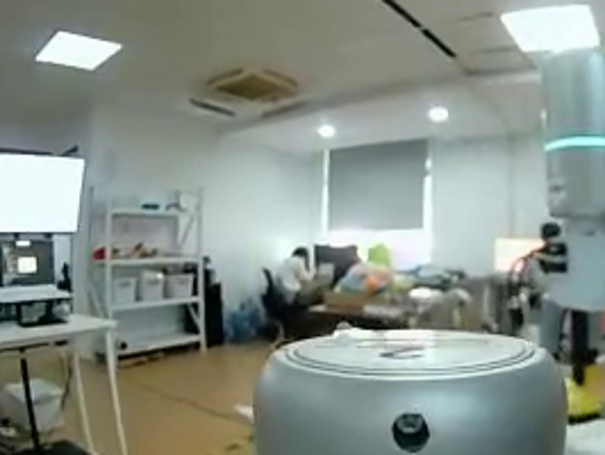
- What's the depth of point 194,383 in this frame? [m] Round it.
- 3.73 meters
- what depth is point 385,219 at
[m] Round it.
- 5.60 meters
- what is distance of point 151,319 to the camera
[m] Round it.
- 4.97 meters
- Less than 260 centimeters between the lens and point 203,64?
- no
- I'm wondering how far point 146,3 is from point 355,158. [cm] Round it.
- 353 centimeters
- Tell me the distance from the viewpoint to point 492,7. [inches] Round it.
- 109 inches
